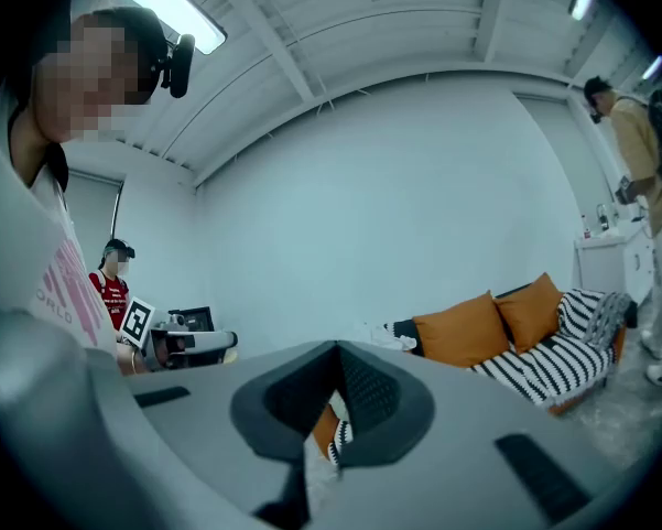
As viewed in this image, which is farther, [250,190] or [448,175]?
[250,190]

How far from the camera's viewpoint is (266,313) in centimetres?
132.3

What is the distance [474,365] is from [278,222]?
1.592 metres

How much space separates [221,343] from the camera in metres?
0.205

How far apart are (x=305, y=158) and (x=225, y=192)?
1.009 metres

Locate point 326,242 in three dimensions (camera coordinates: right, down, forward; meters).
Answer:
(-0.031, -0.155, 1.163)

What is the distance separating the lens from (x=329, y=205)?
1.163 meters

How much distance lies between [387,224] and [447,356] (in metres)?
0.844

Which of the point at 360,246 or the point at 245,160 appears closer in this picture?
the point at 360,246

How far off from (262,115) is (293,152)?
0.572 m

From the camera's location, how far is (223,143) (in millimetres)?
1413

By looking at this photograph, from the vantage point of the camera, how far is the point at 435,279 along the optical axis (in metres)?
0.912

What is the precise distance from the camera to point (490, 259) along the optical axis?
0.783 metres

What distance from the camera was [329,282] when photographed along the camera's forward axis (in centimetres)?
114.6

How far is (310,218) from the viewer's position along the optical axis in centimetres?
121.1

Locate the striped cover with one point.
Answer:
(547, 360)

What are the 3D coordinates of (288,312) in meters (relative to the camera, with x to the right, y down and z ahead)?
(-0.333, 0.367, 1.251)

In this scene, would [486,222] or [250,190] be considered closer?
[486,222]
